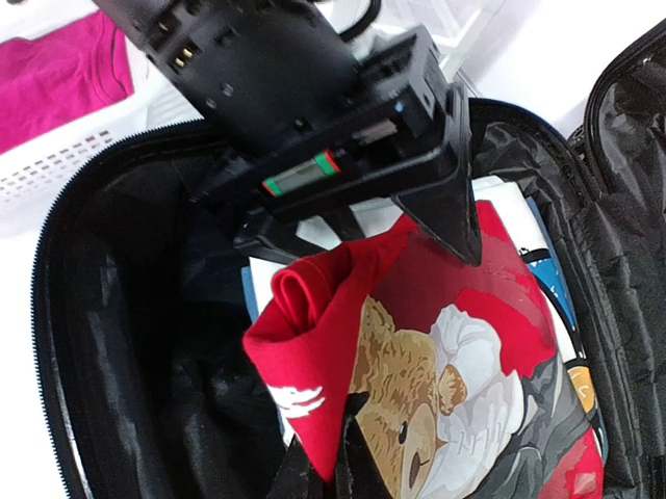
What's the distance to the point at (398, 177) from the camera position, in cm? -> 9.8 centimetres
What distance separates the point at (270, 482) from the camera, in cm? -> 18.5 centimetres
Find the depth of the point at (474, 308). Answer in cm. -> 15.4 centimetres
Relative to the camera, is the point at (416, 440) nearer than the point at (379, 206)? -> yes
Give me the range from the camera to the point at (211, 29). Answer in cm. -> 8.3 centimetres
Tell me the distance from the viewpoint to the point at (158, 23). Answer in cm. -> 8.3 centimetres
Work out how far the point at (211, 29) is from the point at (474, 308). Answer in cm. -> 15.1 centimetres
